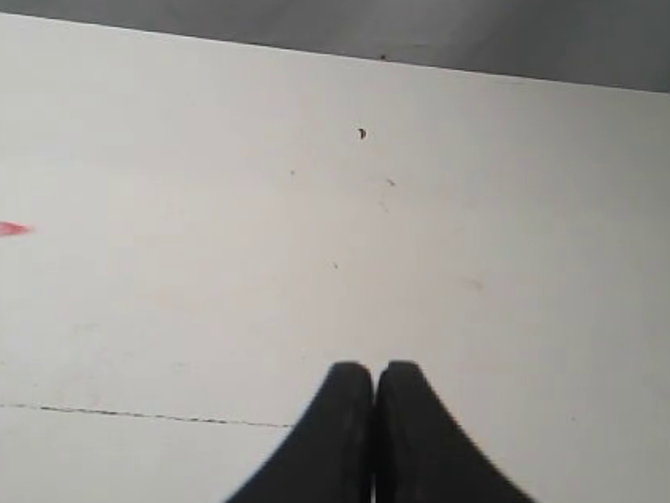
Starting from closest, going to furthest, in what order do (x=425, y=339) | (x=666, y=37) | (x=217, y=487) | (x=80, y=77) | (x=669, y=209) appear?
(x=217, y=487) < (x=425, y=339) < (x=669, y=209) < (x=80, y=77) < (x=666, y=37)

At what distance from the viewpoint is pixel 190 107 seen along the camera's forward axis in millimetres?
554

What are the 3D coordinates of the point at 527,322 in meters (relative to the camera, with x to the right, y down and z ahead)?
(0.100, 0.037, 0.406)

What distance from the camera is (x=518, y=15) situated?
901 millimetres

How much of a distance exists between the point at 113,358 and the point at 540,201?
11.40 inches

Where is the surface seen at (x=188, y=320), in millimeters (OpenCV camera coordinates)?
(-70, 33, 379)

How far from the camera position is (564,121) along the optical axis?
2.000 feet

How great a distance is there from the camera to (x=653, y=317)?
16.64 inches

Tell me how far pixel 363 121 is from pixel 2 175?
24.4 cm

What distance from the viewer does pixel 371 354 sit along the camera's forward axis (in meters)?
0.375

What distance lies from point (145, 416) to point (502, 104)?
406 mm

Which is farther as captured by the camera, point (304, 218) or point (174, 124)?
point (174, 124)

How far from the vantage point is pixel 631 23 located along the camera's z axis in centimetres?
91.0

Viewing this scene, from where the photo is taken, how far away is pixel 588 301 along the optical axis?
0.428 meters

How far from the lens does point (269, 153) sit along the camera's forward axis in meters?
0.517

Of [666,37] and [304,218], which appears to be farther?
[666,37]

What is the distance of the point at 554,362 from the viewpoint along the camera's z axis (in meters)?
0.384

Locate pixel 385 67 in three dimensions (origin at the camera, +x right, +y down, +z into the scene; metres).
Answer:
(0.043, -0.154, 0.652)

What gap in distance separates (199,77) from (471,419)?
1.184ft

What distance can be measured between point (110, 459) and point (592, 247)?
0.303 meters

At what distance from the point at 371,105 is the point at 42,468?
372mm

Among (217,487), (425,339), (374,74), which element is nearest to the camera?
(217,487)

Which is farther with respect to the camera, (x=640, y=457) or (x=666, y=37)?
(x=666, y=37)
